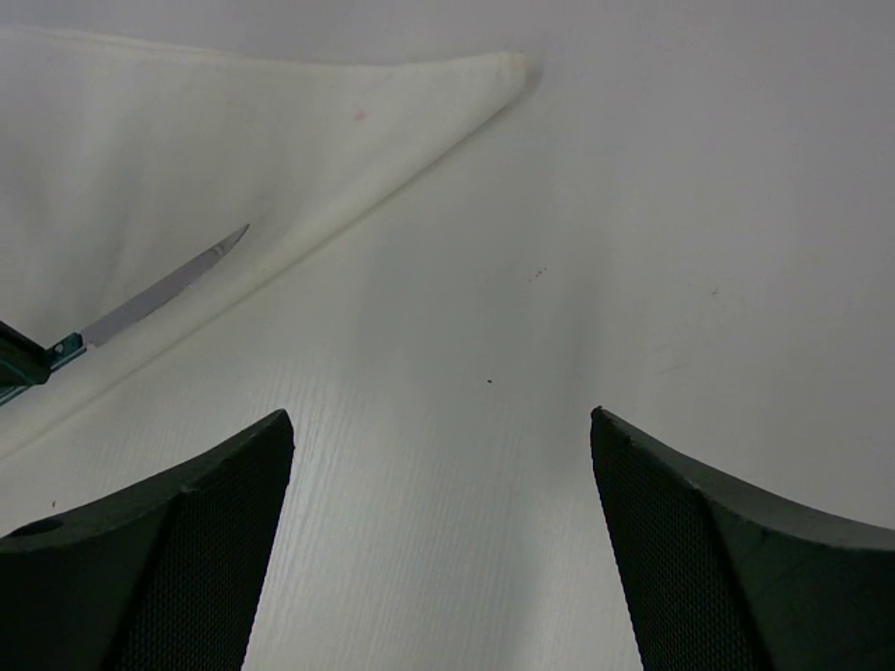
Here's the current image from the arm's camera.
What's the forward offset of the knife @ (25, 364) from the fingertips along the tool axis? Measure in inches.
4 inches in the pointing direction.
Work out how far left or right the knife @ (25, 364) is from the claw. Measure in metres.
From here, 0.24 metres left.
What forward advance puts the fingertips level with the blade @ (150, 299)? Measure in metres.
That'd be 0.17 metres.
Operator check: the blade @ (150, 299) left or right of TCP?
left
